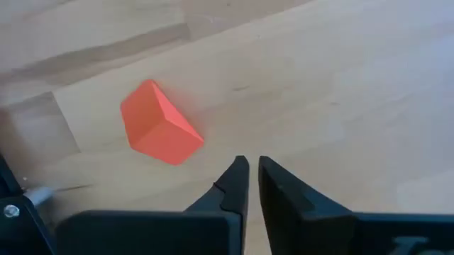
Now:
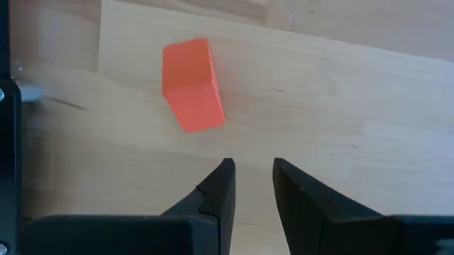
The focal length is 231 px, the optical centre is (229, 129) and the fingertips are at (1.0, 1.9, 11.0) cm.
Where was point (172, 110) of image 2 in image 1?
[148, 157]
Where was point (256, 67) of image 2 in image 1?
[207, 79]
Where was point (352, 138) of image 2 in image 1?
[328, 95]
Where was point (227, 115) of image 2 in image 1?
[203, 133]
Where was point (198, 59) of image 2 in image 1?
[148, 101]
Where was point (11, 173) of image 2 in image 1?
out of view
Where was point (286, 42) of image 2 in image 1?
[220, 44]
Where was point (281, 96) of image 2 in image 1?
[244, 92]
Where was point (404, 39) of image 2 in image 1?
out of view
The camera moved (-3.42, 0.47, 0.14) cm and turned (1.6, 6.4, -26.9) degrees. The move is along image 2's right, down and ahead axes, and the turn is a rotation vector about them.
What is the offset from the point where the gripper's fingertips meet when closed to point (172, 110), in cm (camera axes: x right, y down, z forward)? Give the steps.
Same point in image 1: (148, 157)
Lens distortion: small
Corrected for the turn = (148, 157) rotated by (-1.6, -6.4, 26.9) degrees = (113, 117)
Parallax in x = 113 - 172 = -59 px
Pixels from centre = 113 - 229 = -116 px
Depth = (focal length × move right - pixels from centre × move ahead) / parallax = (231 × (-3.42) - (-116) × 0.14) / (-59) = (-790.02 - (-16.24)) / (-59) = -773.78 / (-59) = 13.1 cm
Right of the camera = (x - centre x) × depth / focal length = (172 - 229) × 13.1 / 231 = -3.2 cm
Down from the camera = (y - centre y) × depth / focal length = (110 - 129) × 13.1 / 231 = -1.1 cm
Offset = (right, down, depth) - fingertips = (-3.2, -1.1, 13.1) - (1.0, 1.9, 11.0) = (-4.2, -3.0, 2.1) cm
Would closing now pinch that exact spot? no
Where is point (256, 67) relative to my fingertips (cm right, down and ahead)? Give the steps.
Same point in image 1: (207, 79)
Lens distortion: small
Corrected for the turn = (207, 79) rotated by (-1.6, -6.4, 26.9) degrees = (206, 74)
Parallax in x = 206 - 256 = -50 px
Pixels from centre = 206 - 229 = -23 px
Depth = (focal length × move right - pixels from centre × move ahead) / parallax = (231 × (-3.42) - (-23) × 0.14) / (-50) = (-790.02 - (-3.22)) / (-50) = -786.8 / (-50) = 15.7 cm
Right of the camera = (x - centre x) × depth / focal length = (256 - 229) × 15.7 / 231 = 1.8 cm
Down from the camera = (y - centre y) × depth / focal length = (67 - 129) × 15.7 / 231 = -4.2 cm
Offset = (right, down, depth) - fingertips = (1.8, -4.2, 15.7) - (1.0, 1.9, 11.0) = (0.8, -6.1, 4.7) cm
Would closing now pinch that exact spot? no
